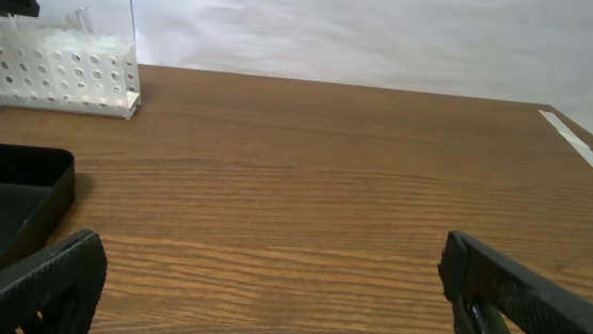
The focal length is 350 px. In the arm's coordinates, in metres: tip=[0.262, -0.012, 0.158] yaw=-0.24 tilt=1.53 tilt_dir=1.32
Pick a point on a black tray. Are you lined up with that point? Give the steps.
Black tray: at (1, 184)
Going straight down, the gripper lands: below the image
Gap right in the image ≈ -0.250 m
Gap up in the image ≈ 0.194 m
Image right, in the arm's axes = (cos(yaw), sin(yaw)) = (cos(-0.24), sin(-0.24)) = (0.971, -0.238)
Image up, in the arm's axes = (-sin(yaw), cos(yaw)) = (0.238, 0.971)
Move = gap right * image right + gap up * image up = -0.250 * (0.971, -0.238) + 0.194 * (0.238, 0.971) = (-0.197, 0.248) m
Target = tip + move = (0.262, -0.012) + (-0.197, 0.248) = (0.065, 0.236) m
Distance to move = sqrt((-0.197)^2 + 0.248^2) = 0.317 m
Lined up (within 0.02 m)? 0.317 >= 0.02, so no
